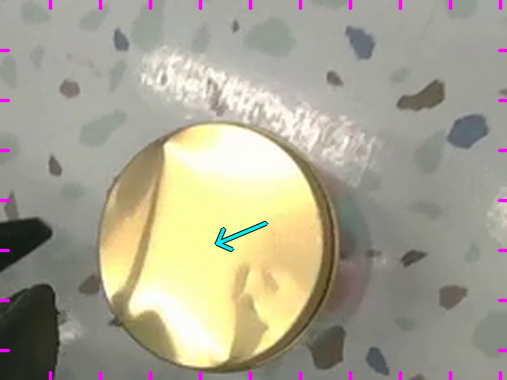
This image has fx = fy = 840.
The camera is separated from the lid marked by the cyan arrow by 27.1 cm.
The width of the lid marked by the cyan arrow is 8.3 cm.
